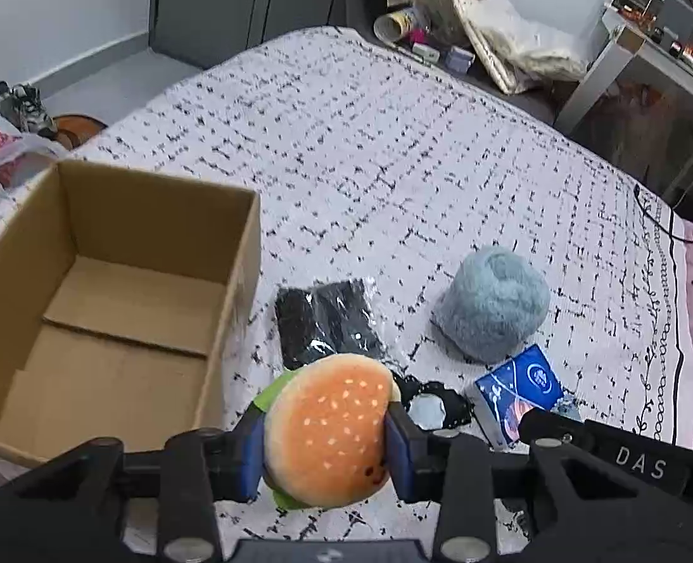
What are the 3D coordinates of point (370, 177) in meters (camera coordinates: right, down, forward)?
(0.024, -0.105, 0.469)

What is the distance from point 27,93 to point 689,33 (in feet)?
4.833

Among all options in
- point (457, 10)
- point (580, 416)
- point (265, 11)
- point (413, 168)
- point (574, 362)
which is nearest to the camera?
point (580, 416)

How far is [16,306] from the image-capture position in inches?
9.83

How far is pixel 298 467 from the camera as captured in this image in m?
0.120

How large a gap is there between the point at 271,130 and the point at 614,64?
1.870 ft

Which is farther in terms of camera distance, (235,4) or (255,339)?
(235,4)

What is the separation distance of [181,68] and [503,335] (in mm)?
1525

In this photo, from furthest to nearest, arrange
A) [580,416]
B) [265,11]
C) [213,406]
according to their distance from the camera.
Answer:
[265,11] → [580,416] → [213,406]

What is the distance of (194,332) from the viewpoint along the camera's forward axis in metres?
0.314

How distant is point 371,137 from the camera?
535 mm

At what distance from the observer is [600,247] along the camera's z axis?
49.4cm

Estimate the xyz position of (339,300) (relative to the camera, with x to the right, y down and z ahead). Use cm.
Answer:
(-0.5, 1.4, 35.3)

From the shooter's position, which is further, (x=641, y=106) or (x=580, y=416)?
(x=641, y=106)

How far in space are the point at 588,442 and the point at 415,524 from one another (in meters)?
0.161

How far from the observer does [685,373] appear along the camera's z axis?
0.411m

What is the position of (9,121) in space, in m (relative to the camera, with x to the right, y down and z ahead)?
(-0.896, -0.442, 0.980)

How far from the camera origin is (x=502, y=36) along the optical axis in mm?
789

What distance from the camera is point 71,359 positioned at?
278mm

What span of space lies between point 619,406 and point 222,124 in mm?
483

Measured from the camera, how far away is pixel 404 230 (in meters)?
0.432

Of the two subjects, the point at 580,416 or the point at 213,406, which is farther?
the point at 580,416

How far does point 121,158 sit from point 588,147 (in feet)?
3.096
